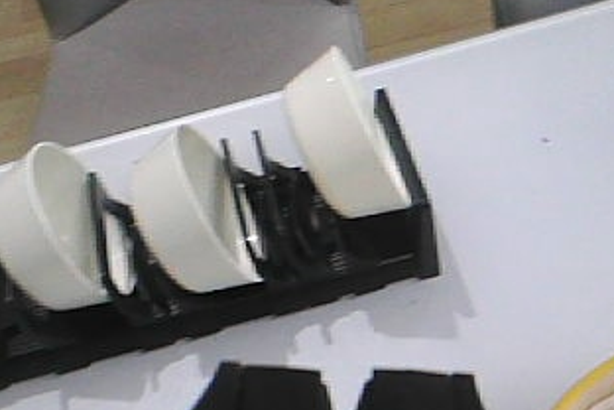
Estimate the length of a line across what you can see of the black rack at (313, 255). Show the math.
Physical size: about 12.9 cm
Opposite edges: (97, 178), (144, 349)
Size in pixels = sqrt((144 - 97)^2 + (349 - 178)^2) = 177 px
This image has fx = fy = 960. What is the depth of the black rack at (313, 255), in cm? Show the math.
Distance = focal length * physical size / size in pixels = 960 * 12.9 / 177 = 70.0 cm
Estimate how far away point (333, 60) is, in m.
0.615
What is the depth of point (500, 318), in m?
0.654
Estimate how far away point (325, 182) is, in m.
0.615
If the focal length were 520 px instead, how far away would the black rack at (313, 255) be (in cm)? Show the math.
Distance = focal length * physical size / size in pixels = 520 * 12.9 / 177 = 37.9 cm
